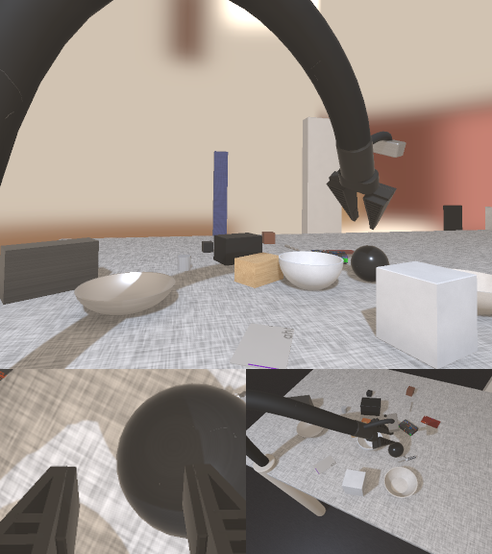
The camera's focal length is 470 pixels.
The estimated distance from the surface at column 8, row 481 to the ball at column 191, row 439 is 139mm.
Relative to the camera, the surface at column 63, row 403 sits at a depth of 269mm.
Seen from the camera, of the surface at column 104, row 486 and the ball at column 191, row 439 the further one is the surface at column 104, row 486.
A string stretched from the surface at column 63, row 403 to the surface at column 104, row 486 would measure 57mm.
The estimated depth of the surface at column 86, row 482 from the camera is 255mm.
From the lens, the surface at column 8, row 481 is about 273mm away.
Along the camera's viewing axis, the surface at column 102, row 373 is 264mm out.
